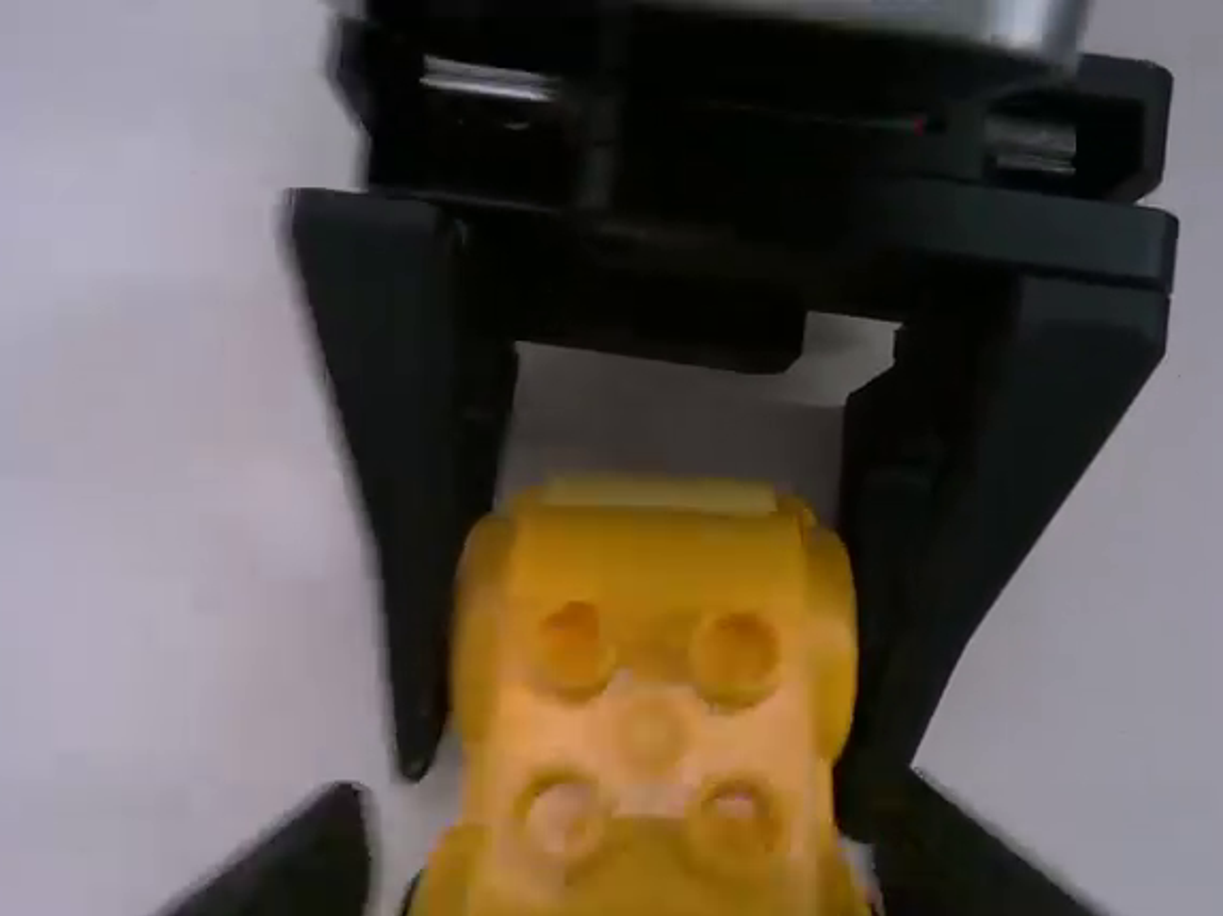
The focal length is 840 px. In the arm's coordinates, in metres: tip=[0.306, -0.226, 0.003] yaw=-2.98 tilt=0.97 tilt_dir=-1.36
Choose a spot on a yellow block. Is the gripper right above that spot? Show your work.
Yellow block: at (638, 868)
Where the gripper would land: (621, 821)
Gap right in the image ≈ 0.003 m
Gap up in the image ≈ -0.007 m
Image right, in the arm's axes = (cos(yaw), sin(yaw)) = (cos(-2.98), sin(-2.98)) = (-0.987, -0.161)
Image up, in the arm's axes = (-sin(yaw), cos(yaw)) = (0.161, -0.987)
Move = gap right · image right + gap up · image up = 0.003 · (-0.987, -0.161) + (-0.007) · (0.161, -0.987) = (-0.004, 0.006) m
Goal = tip + move = (0.306, -0.226) + (-0.004, 0.006) = (0.302, -0.220) m
Distance to move = √((-0.004)² + 0.006²) = 0.007 m
Lined up (within 0.02 m)? 0.007 < 0.02, so yes
